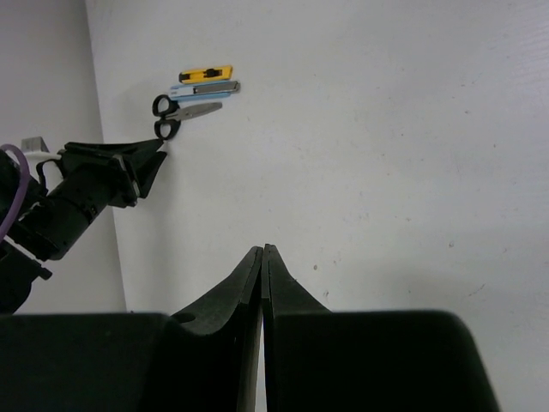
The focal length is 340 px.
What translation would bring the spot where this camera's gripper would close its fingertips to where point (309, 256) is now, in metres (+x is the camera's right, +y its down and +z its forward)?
(0.038, 0.028, 0.184)

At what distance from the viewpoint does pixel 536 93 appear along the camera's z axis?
7.62 inches

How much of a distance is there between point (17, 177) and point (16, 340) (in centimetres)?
38.8

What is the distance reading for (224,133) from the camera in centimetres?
40.2

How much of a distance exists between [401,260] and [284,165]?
0.144m

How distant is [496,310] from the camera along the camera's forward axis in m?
0.222

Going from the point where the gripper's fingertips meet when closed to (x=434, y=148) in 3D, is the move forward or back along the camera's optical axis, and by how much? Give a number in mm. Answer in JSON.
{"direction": "forward", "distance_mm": 88}

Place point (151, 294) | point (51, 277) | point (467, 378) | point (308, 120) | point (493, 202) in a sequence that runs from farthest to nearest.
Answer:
1. point (51, 277)
2. point (151, 294)
3. point (308, 120)
4. point (493, 202)
5. point (467, 378)

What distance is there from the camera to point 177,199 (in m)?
0.502

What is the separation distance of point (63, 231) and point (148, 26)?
32.5 centimetres

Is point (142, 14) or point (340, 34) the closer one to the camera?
point (340, 34)

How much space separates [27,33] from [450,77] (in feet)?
2.503

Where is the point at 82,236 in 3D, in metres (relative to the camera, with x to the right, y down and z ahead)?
(-0.399, 0.058, 0.694)

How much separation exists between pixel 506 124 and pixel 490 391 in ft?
0.738

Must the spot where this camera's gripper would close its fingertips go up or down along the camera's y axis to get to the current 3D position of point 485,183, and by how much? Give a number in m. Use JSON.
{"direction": "up", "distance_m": 0.035}

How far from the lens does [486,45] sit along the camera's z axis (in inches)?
8.16

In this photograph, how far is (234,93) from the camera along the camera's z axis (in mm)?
380

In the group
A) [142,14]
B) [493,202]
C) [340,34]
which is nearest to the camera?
[493,202]

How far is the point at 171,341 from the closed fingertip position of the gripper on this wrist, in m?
0.115

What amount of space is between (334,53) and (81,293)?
2.220ft

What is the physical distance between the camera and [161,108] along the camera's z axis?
494 millimetres

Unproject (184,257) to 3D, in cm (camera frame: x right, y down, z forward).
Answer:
(-13.8, 7.3, 50.9)

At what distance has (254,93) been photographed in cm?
35.8

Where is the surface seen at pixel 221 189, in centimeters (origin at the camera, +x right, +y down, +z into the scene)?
(-6.7, -2.4, 42.1)

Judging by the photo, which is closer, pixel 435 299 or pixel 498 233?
pixel 498 233

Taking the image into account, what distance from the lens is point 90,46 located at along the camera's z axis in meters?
0.702

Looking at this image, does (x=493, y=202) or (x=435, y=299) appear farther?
(x=435, y=299)
